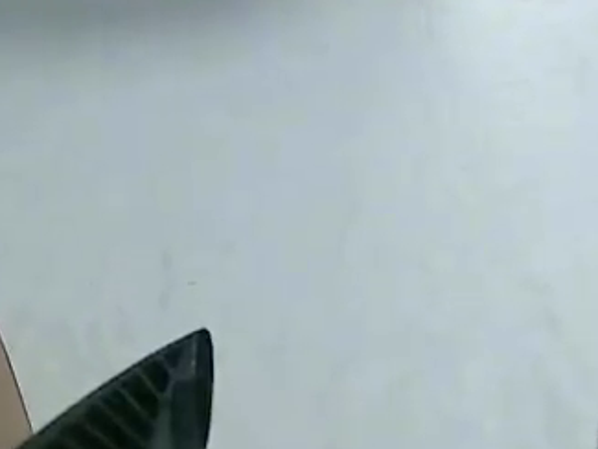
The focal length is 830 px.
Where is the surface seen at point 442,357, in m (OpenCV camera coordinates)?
(0.046, 0.043, 0.266)

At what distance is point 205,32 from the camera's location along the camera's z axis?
41.2 cm

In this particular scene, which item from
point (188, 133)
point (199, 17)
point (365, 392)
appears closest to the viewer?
point (365, 392)

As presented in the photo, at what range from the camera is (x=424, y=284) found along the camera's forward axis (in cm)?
29.0

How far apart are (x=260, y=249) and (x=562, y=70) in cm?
18.7

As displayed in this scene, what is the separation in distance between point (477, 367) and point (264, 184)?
0.112 meters

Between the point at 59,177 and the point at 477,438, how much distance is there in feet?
0.611

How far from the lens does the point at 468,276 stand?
29.3 centimetres

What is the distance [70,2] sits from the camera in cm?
42.7

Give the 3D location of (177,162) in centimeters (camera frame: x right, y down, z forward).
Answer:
(-4.9, -2.5, 33.5)

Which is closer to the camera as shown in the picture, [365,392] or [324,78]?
[365,392]

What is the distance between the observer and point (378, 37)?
0.414 metres

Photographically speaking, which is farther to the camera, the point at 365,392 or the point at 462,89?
the point at 462,89

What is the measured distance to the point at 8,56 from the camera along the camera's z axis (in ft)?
1.273

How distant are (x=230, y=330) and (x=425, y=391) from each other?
65mm

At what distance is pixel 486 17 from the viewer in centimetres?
43.4

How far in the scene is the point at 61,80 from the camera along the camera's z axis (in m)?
0.375

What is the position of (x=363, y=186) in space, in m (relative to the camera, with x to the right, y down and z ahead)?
(0.025, -0.015, 0.328)

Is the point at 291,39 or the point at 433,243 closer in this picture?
the point at 433,243

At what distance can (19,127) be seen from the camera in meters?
0.348

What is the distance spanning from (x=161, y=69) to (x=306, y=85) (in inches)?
2.69

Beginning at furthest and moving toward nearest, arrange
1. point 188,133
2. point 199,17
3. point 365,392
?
1. point 199,17
2. point 188,133
3. point 365,392

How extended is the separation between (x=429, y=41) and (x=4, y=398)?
0.284m
